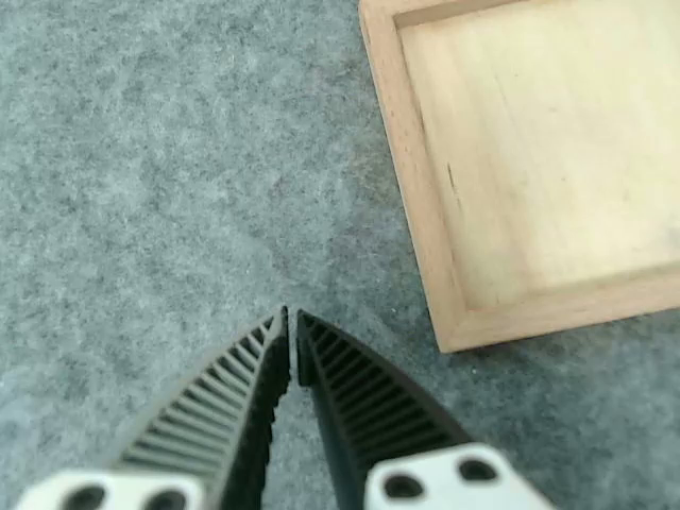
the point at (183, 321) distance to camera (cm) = 14.3
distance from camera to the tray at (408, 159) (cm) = 14.2
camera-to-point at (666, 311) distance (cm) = 12.9
